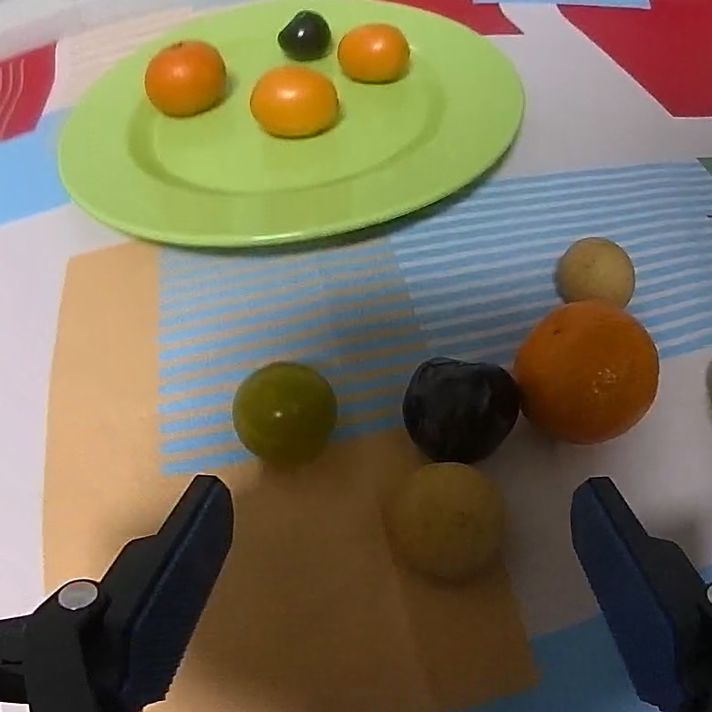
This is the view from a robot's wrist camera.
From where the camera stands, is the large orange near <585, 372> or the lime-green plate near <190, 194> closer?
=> the large orange
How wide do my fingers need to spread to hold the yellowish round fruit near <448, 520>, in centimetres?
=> 2.9 cm
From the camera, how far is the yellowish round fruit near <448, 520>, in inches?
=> 4.8 in
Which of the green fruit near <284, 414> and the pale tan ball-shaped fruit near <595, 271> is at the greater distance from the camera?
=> the pale tan ball-shaped fruit
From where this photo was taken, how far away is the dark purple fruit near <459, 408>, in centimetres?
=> 13.6 cm
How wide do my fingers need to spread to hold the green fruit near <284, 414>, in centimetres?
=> 2.7 cm
